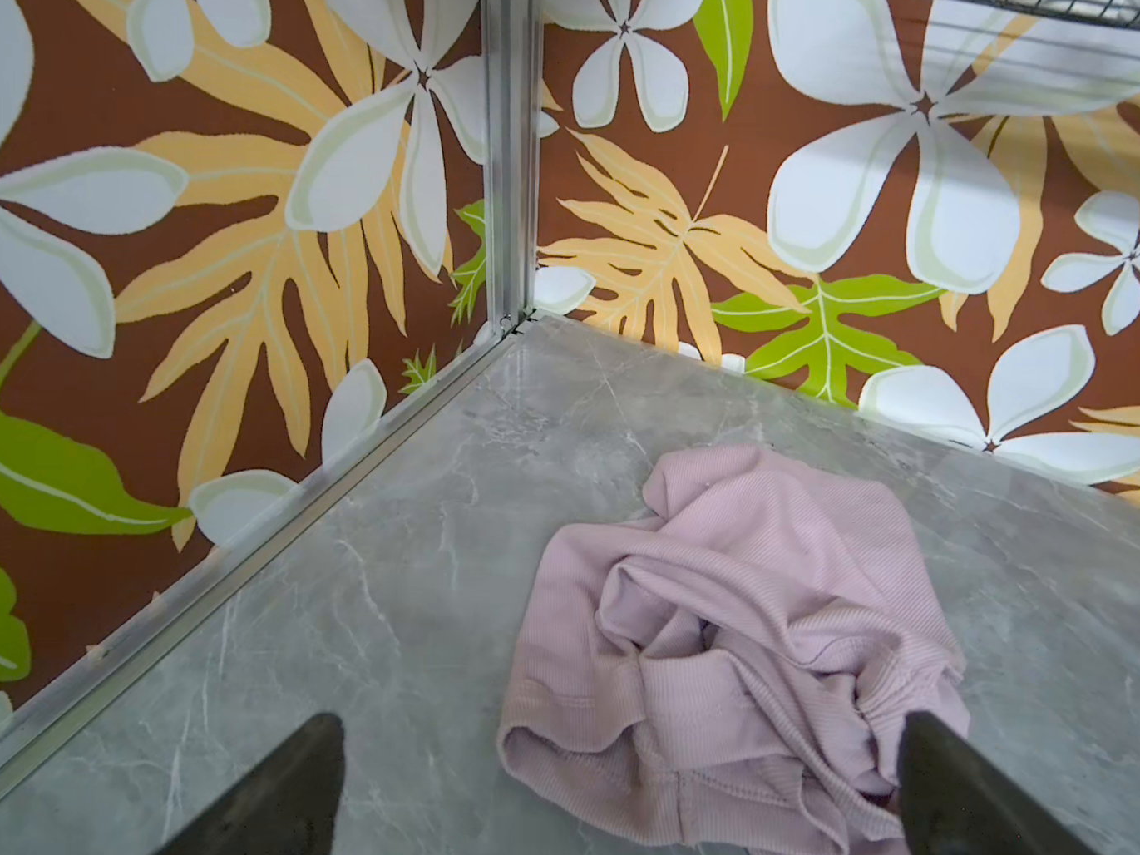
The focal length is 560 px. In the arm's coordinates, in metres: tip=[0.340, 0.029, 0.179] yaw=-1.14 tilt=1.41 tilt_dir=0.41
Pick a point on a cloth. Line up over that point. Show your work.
Cloth: at (736, 642)
Where the gripper would land: below the picture
Error right in the picture ~ 0.073 m
Error up in the picture ~ 0.107 m
Picture right, in the arm's axes = (cos(yaw), sin(yaw)) = (cos(-1.14), sin(-1.14)) = (0.418, -0.909)
Picture up, in the arm's axes = (-sin(yaw), cos(yaw)) = (0.909, 0.418)
Move = error right * picture right + error up * picture up = 0.073 * (0.418, -0.909) + 0.107 * (0.909, 0.418) = (0.128, -0.022) m
Target = tip + move = (0.340, 0.029) + (0.128, -0.022) = (0.468, 0.007) m
Distance to move = sqrt(0.128**2 + (-0.022)**2) = 0.130 m
Lined up before moving (within 0.02 m)? 0.130 >= 0.02, so no
